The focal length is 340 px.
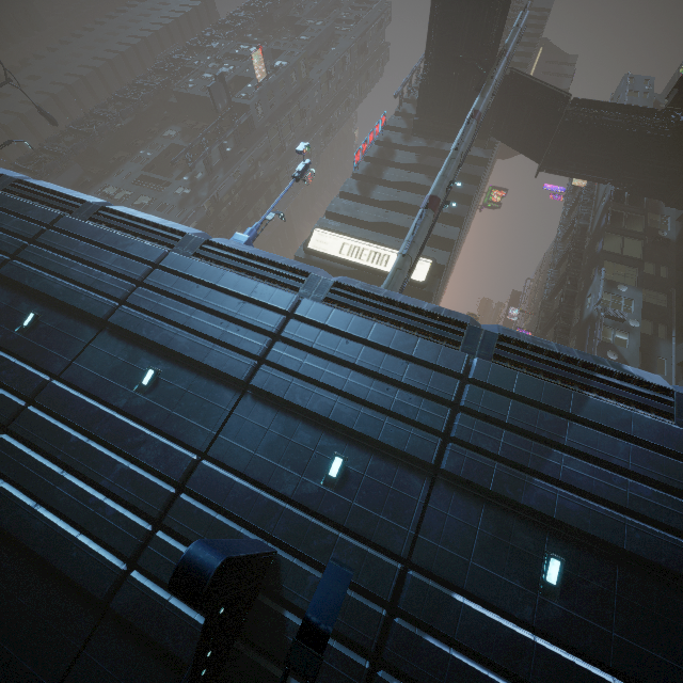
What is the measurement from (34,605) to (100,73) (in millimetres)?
78287

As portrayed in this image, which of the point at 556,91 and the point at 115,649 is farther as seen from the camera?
the point at 556,91

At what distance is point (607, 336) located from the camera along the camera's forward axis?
898 inches

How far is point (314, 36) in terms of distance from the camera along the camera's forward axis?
5362 cm

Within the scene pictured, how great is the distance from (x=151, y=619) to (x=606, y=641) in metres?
9.85

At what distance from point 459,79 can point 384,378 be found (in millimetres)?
31886

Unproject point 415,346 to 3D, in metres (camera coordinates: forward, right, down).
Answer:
(10.70, 2.32, 0.15)

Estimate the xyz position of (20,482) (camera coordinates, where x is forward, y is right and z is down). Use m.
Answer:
(9.35, -8.78, 3.87)

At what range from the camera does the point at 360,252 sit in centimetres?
2784

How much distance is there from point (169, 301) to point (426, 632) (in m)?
12.1

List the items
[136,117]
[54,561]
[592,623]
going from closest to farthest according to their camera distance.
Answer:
[592,623] → [54,561] → [136,117]

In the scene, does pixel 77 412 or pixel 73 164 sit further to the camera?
pixel 73 164

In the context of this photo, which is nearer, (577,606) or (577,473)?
(577,606)

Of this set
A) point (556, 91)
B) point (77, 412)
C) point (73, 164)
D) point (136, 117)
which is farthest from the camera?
point (136, 117)

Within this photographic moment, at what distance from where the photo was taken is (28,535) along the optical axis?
8.69 meters

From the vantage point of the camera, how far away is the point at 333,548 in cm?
812

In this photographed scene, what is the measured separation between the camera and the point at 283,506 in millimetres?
8648

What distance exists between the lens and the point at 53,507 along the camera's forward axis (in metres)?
8.98

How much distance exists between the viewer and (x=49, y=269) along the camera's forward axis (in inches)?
528

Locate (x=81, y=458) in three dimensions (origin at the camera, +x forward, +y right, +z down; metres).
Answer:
(9.59, -7.29, 3.28)

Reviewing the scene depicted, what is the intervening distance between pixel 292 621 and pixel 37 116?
244ft

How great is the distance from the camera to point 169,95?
154ft

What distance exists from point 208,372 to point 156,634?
6.42 m
